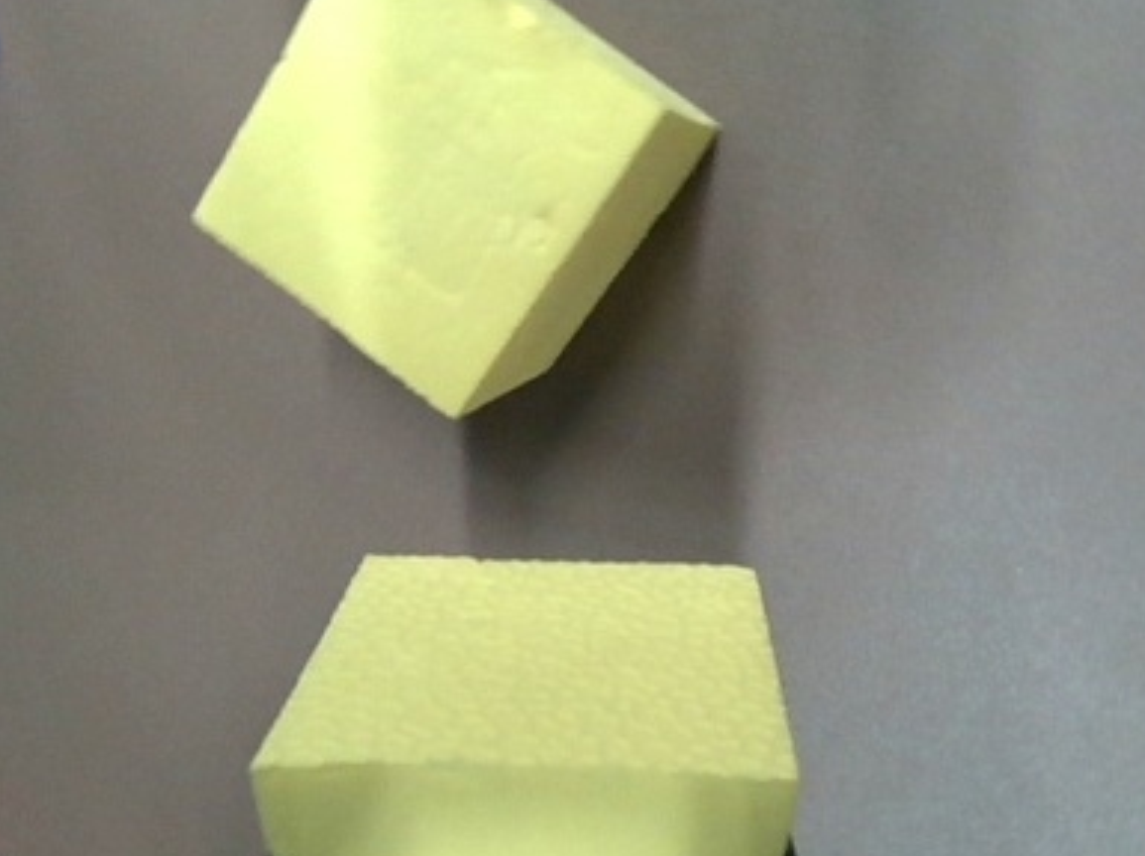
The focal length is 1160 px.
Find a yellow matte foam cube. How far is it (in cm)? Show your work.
Position in the image: (444, 167)
Opposite edges: (324, 318), (553, 3)
Apparent span = sqrt((553 - 324)**2 + (318 - 3)**2) = 389 px
Actual span ~ 6.5 cm
Depth = focal length * actual span / apparent span = 1160 * 6.5 / 389 = 19.4 cm
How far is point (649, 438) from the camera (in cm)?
25.2
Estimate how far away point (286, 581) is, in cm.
28.2
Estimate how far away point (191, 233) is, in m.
0.267
